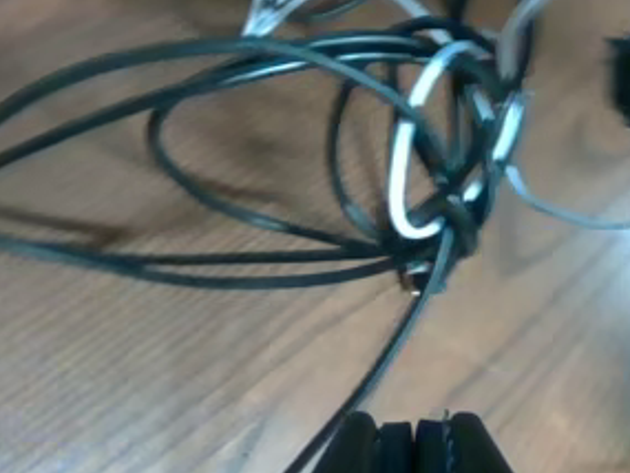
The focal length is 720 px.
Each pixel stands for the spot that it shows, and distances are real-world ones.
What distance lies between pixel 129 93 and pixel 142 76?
0.010 meters

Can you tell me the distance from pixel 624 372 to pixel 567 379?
49 millimetres

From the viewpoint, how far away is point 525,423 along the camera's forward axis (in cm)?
36.9

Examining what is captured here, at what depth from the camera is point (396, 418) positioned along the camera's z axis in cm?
33.7

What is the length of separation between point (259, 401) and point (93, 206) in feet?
0.340

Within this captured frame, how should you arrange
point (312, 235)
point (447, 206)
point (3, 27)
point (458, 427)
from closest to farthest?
1. point (458, 427)
2. point (447, 206)
3. point (3, 27)
4. point (312, 235)

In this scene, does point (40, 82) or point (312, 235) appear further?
point (312, 235)

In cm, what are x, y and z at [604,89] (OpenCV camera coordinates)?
(19.3, -9.8, 45.3)

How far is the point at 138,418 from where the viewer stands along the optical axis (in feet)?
0.944

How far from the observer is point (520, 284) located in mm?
387

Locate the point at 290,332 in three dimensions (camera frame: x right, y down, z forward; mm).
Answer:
(-9, 42, 322)

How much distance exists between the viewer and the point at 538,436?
0.371m

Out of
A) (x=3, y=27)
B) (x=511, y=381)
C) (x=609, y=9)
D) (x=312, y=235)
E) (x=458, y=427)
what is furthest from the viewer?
(x=609, y=9)

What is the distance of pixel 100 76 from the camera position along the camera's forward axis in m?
0.306

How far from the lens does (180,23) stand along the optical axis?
32.7 centimetres

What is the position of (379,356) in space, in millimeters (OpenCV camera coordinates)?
(31, 56, 339)

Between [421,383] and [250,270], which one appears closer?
[250,270]

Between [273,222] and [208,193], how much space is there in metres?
0.031

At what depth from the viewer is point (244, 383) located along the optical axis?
308 mm

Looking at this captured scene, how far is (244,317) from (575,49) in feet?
0.939

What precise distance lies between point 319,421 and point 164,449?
66 millimetres

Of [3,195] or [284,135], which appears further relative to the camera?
[284,135]

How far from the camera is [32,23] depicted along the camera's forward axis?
11.75 inches
